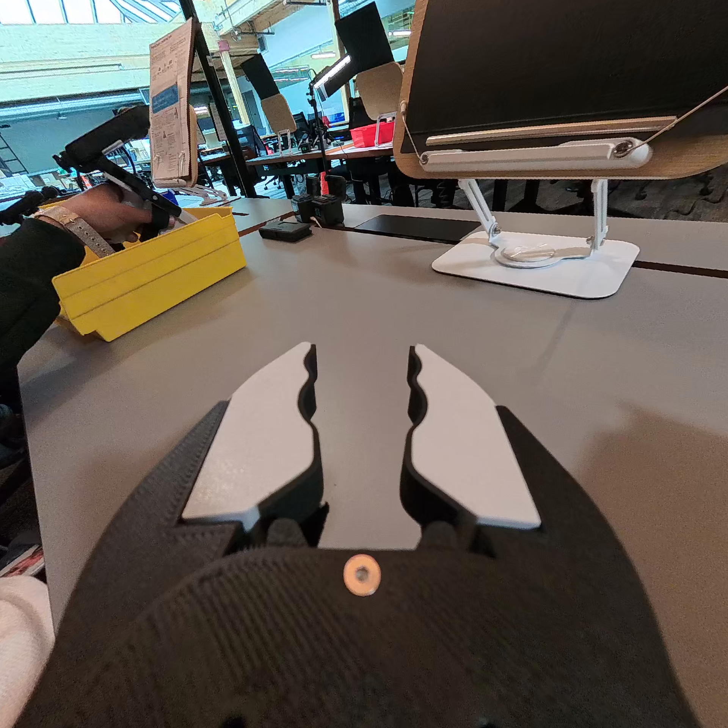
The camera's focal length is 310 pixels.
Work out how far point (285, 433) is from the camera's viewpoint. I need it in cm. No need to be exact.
8cm
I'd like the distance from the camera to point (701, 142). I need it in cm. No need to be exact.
22cm
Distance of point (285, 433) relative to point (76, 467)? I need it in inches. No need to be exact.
12in
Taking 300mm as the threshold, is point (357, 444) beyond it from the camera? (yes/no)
No
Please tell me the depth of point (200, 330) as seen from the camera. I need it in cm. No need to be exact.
42cm
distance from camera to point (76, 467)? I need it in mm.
264mm
